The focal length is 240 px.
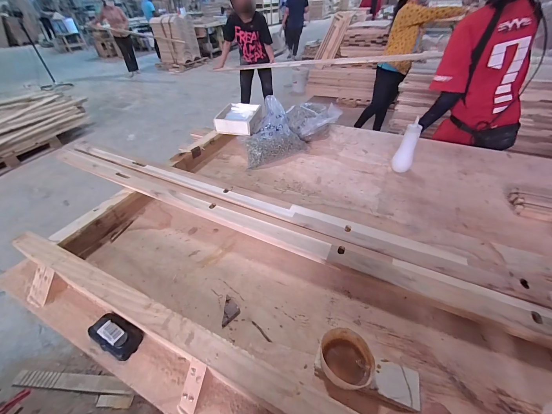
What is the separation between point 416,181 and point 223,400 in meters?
0.818

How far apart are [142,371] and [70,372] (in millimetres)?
1117

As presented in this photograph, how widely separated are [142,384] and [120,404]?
943 mm

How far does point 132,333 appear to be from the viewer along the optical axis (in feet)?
1.521

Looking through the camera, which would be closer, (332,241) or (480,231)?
(332,241)

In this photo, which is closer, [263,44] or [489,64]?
[489,64]

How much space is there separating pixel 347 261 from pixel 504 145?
3.797 feet

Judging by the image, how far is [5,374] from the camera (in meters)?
1.053

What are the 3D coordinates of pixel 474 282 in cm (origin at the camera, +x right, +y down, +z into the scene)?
(39.3, 15.0, 47.4)

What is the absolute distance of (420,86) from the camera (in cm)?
185.3

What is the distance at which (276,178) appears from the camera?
0.855m

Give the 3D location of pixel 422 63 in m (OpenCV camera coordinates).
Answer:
(1.207, -1.178, 1.966)

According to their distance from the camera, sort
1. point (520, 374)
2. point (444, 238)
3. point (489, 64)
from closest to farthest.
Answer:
point (520, 374) < point (444, 238) < point (489, 64)

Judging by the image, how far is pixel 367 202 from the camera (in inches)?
29.42

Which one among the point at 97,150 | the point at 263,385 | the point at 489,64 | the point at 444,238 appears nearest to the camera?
the point at 263,385

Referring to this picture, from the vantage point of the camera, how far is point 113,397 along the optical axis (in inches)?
41.43

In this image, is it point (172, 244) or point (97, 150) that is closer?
point (172, 244)

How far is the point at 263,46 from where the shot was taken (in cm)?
223.9

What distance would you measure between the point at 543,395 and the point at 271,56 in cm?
260.8

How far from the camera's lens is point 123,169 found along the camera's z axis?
749 millimetres

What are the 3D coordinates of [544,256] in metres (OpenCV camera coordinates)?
(0.640, 0.118, 0.569)

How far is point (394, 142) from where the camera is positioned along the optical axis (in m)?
1.013

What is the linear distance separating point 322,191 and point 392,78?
198.4 cm
